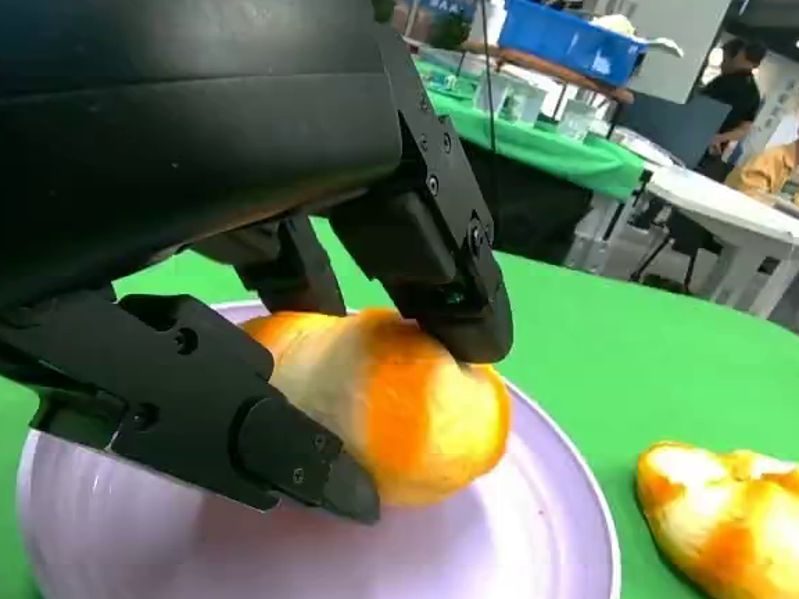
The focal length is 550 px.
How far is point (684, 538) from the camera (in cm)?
21.6
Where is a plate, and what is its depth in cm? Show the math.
Pixel: (150, 563)
Edge pixels: (20, 518), (611, 518)
Apparent size = 611 - 20 = 591 px
Physical size ≈ 18.2 cm
Distance from the camera = focal length × physical size / apparent size = 550 × 18.2 / 591 = 16.9 cm
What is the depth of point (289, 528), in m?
0.18
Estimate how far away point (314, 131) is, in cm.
7.5
